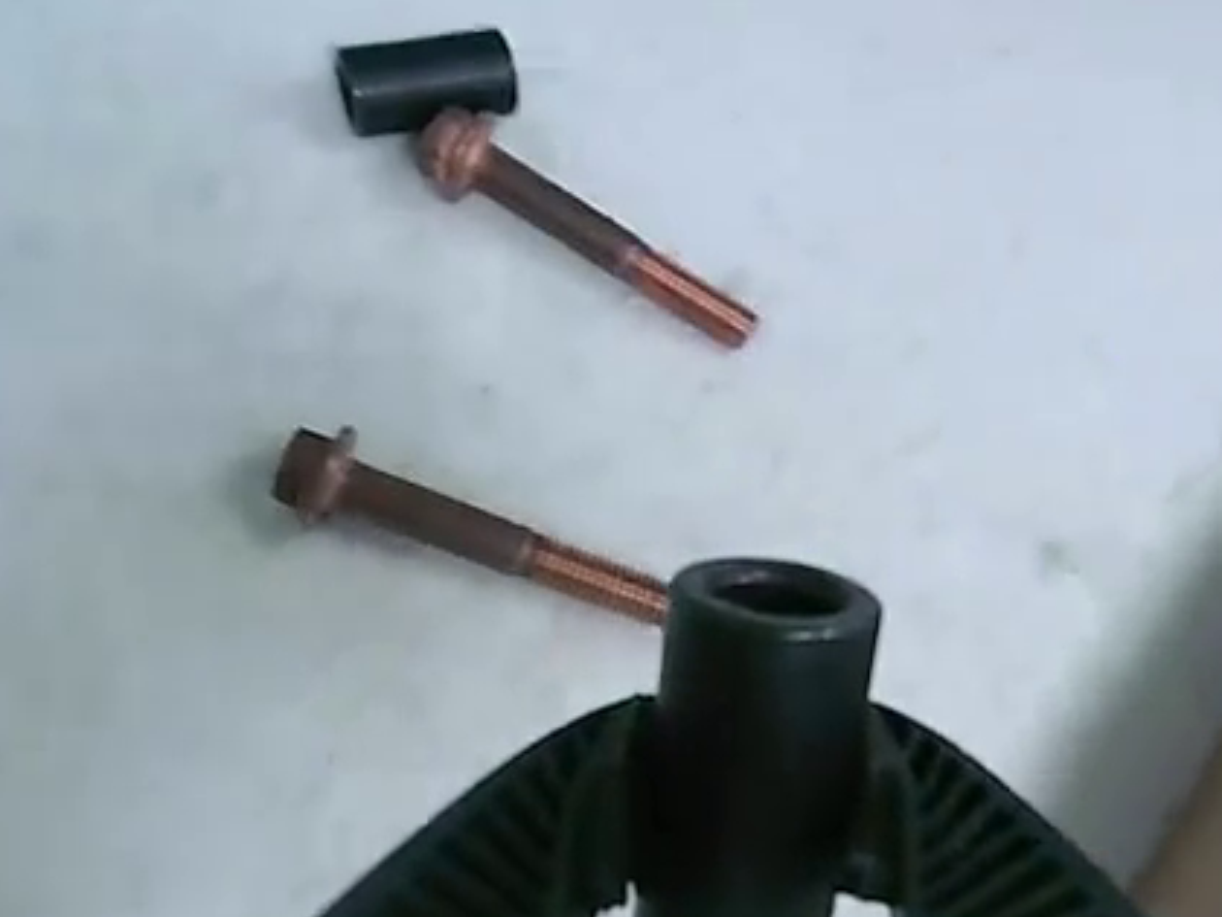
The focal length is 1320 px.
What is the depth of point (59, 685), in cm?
22.5
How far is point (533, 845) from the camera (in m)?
0.108
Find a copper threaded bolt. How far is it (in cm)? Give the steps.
Location: (461, 155)
Endpoints: (426, 128), (715, 340)
Apparent span = √((715 - 426)² + (340 - 128)²) = 358 px
True span ≈ 7.1 cm
Distance = focal length · true span / apparent span = 1320 · 7.1 / 358 = 26.2 cm
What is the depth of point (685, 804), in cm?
12.3
